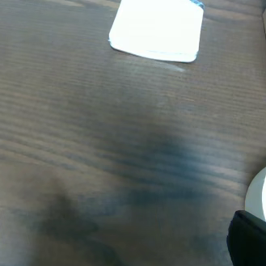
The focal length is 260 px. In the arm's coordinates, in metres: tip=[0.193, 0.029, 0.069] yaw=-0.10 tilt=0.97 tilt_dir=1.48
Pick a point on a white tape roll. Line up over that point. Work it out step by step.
White tape roll: pixel (265, 190)
Where the gripper would land: (104, 248)
Gap right in the image ≈ 0.096 m
Gap up in the image ≈ 0.029 m
Image right, in the arm's axes = (cos(yaw), sin(yaw)) = (cos(-0.10), sin(-0.10)) = (0.995, -0.100)
Image up, in the arm's axes = (-sin(yaw), cos(yaw)) = (0.100, 0.995)
Move = gap right · image right + gap up · image up = 0.096 · (0.995, -0.100) + 0.029 · (0.100, 0.995) = (0.098, 0.019) m
Target = tip + move = (0.193, 0.029) + (0.098, 0.019) = (0.291, 0.048) m
Distance to move = √(0.098² + 0.019²) = 0.100 m
Lined up already (within 0.02 m)? 0.100 ≥ 0.02, so no
